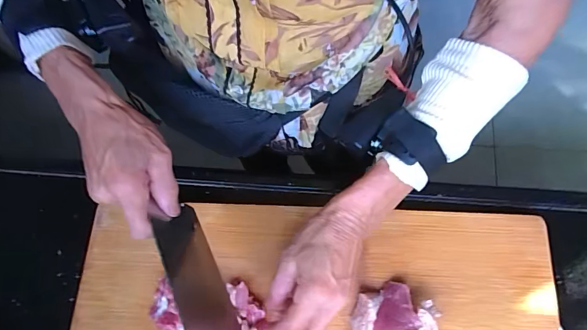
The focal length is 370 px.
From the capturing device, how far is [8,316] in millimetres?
403

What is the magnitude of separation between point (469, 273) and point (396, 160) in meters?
0.170

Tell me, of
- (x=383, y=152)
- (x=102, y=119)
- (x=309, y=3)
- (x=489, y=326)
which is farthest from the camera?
(x=489, y=326)

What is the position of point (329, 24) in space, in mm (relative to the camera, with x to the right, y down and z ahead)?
(29, -113, 306)

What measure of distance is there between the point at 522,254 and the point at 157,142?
0.375 meters

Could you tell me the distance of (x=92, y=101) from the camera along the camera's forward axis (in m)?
0.292

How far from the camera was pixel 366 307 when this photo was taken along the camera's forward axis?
1.135 feet

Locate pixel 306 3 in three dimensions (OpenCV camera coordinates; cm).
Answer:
(0.9, -10.9, 25.6)

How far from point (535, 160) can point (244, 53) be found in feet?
4.485

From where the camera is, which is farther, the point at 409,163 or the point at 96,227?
the point at 96,227

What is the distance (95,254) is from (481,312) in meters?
0.420

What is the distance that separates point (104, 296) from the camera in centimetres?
39.1

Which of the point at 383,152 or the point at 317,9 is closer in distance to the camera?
the point at 317,9

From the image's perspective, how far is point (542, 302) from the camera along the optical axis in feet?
1.163

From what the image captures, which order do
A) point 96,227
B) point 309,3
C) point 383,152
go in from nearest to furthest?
point 309,3
point 383,152
point 96,227

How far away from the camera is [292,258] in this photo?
0.306 meters

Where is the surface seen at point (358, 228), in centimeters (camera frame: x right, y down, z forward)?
(5.7, 5.5, 31.3)

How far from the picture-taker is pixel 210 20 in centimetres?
29.9

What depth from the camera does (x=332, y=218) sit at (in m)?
0.307

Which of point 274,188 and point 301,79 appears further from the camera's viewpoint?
point 274,188

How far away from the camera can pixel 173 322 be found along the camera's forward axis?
350mm

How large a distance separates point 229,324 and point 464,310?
0.787 ft

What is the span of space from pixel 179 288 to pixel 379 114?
23.6 centimetres
